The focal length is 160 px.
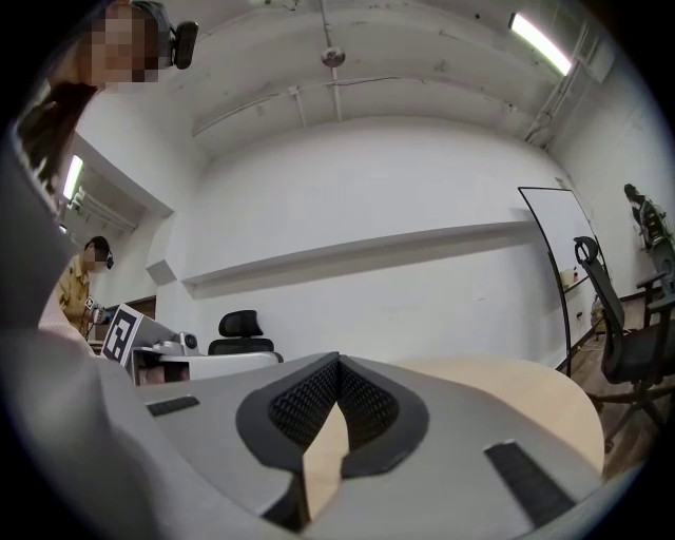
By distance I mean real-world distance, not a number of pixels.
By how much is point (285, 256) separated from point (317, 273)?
0.788 ft

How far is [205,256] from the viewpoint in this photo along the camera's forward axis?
1032 mm

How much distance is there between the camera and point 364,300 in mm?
985

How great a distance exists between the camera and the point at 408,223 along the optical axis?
0.934 m

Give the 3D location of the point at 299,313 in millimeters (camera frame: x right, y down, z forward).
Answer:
(-265, 274, 999)

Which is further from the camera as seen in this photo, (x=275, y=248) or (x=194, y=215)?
(x=194, y=215)

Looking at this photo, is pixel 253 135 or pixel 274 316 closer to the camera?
pixel 274 316

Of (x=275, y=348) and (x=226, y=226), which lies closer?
(x=275, y=348)

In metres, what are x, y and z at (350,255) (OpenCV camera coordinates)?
(0.073, -0.107, 1.068)

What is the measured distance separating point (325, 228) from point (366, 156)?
781mm

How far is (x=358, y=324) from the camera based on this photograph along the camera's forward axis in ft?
3.113

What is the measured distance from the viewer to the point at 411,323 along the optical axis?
91.8 cm

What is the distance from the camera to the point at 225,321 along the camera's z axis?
0.937m

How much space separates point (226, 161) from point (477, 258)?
266.2 cm

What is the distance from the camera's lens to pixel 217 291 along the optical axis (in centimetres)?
110.0

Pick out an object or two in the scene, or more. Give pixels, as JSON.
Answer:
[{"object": "tabletop", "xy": [528, 396]}]

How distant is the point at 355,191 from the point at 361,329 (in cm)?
92.5

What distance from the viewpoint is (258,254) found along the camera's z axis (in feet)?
3.192
